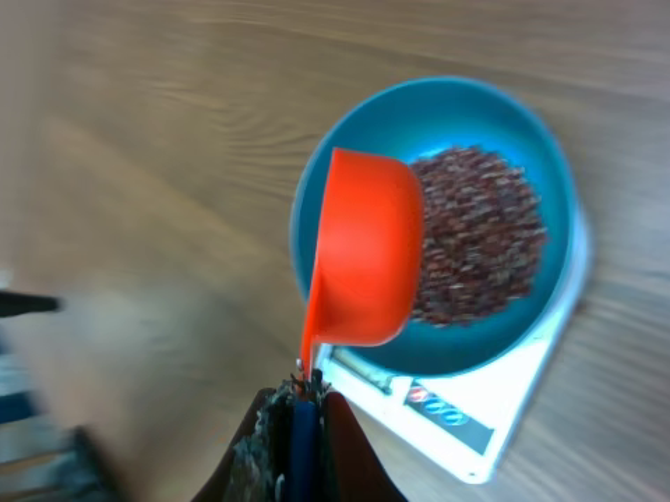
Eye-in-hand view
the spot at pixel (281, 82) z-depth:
45.8 cm
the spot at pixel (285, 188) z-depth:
44.3 cm
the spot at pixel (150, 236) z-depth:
56.2 cm
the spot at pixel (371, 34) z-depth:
40.3 cm
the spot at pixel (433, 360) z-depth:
26.6 cm
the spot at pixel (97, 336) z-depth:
61.2 cm
